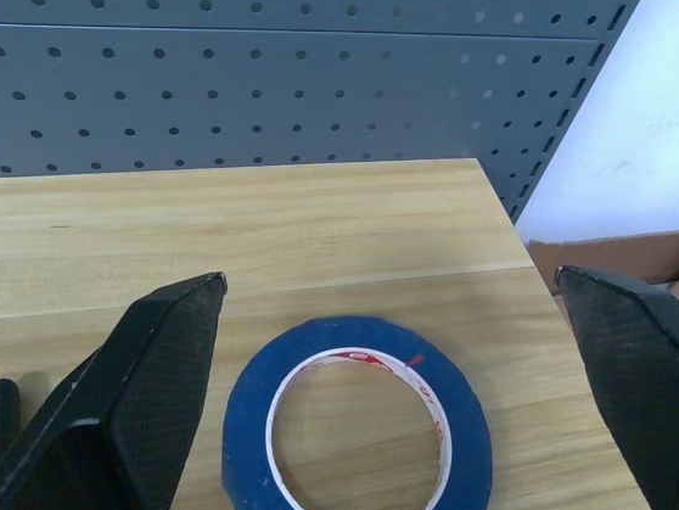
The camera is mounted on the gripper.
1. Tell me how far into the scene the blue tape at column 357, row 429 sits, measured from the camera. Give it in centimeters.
The blue tape at column 357, row 429 sits about 21.4 cm away.
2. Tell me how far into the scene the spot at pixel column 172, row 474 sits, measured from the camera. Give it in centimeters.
The spot at pixel column 172, row 474 sits about 7.5 cm away.
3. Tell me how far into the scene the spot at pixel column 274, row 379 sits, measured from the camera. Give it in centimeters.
The spot at pixel column 274, row 379 sits about 21.5 cm away.
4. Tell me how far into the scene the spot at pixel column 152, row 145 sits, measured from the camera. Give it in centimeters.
The spot at pixel column 152, row 145 sits about 28.0 cm away.
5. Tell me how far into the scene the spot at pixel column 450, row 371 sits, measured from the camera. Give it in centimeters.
The spot at pixel column 450, row 371 sits about 22.9 cm away.
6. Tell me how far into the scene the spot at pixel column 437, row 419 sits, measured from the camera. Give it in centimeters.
The spot at pixel column 437, row 419 sits about 22.0 cm away.
